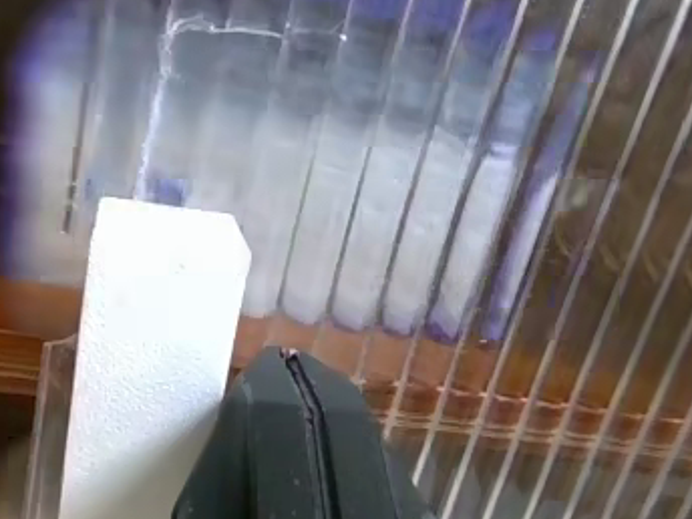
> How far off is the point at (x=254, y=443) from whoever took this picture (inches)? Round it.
around 3 in
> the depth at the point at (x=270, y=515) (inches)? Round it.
around 3 in
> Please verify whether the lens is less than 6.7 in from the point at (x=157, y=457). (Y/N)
Y
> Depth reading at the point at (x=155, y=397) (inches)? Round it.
around 4 in
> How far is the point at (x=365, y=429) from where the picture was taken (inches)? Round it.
around 4 in
